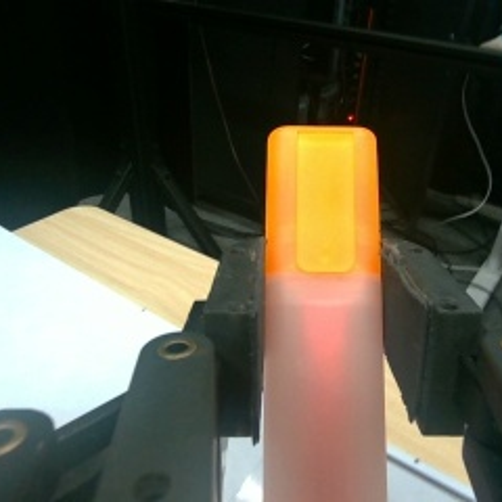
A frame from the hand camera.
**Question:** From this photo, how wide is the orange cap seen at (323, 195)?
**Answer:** 2.3 cm.

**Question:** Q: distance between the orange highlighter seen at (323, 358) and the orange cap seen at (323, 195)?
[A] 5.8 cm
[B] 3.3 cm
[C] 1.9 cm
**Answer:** [B]

